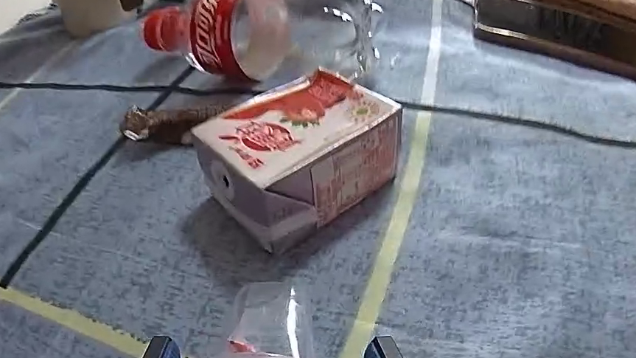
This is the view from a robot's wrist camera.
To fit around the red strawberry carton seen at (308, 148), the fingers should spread 80 millimeters.
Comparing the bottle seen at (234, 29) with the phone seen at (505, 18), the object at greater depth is the phone.
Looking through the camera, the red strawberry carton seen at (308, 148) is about 159 millimeters away.
